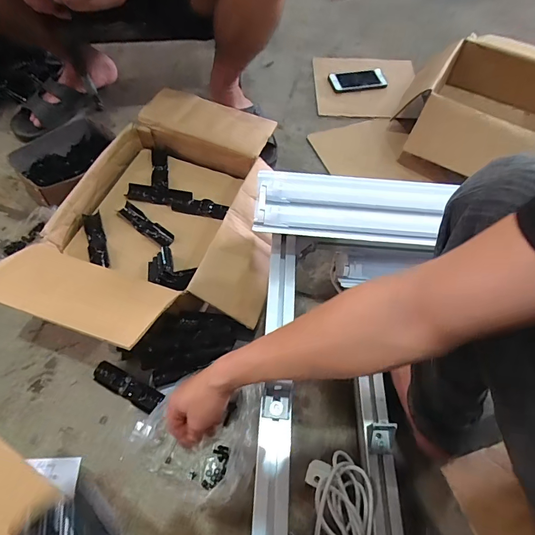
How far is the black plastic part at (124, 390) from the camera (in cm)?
61.4
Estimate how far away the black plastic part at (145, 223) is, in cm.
70.0
